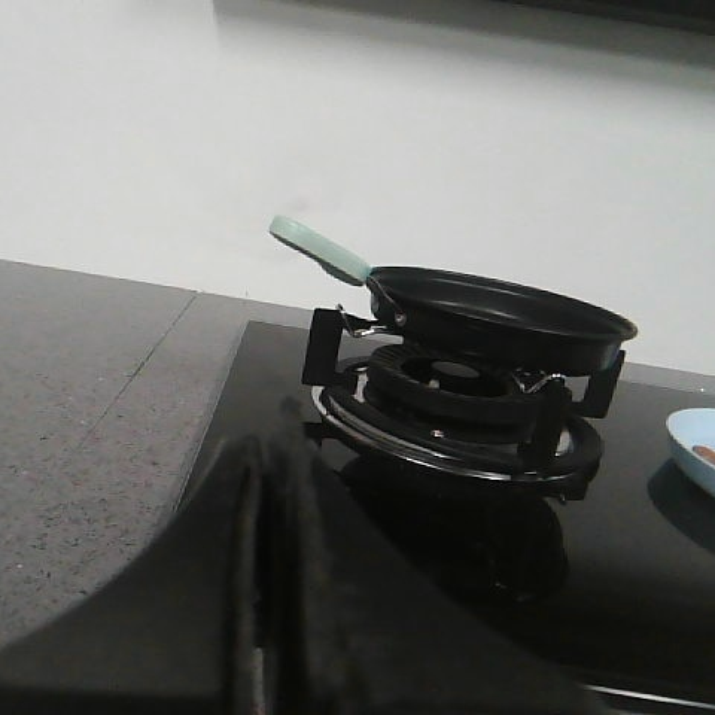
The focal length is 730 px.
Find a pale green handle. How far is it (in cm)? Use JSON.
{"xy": [335, 259], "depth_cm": 39.8}
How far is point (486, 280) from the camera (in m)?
0.537
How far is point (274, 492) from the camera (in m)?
0.112
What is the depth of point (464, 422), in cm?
42.4
